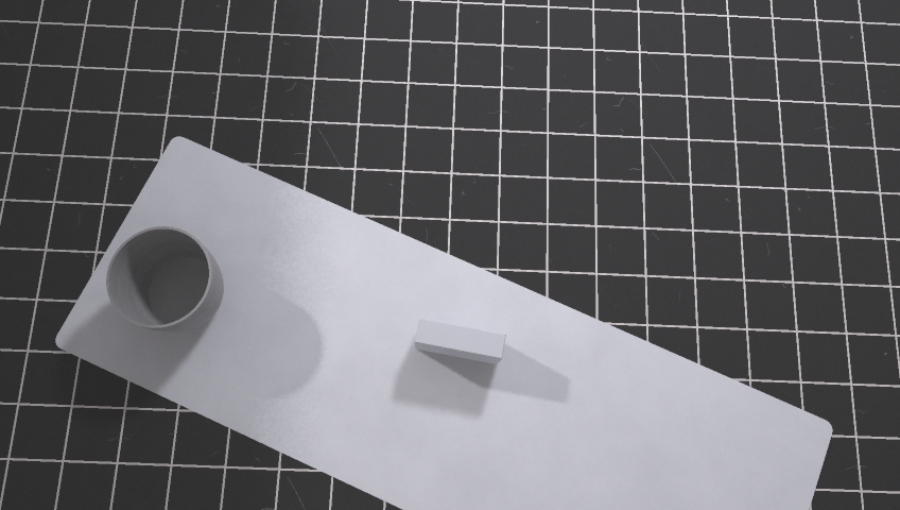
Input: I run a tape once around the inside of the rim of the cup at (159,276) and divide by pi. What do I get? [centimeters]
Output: 8 cm.
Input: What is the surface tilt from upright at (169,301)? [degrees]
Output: 90 degrees.
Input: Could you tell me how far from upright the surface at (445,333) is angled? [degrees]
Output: 90 degrees.
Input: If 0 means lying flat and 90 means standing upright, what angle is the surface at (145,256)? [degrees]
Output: 82 degrees.
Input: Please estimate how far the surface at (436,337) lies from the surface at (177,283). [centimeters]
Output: 25 cm.
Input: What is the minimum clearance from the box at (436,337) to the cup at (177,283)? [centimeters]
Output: 18 cm.
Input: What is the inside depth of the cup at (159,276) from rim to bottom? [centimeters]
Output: 7 cm.
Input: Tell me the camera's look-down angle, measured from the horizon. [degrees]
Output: 76 degrees.
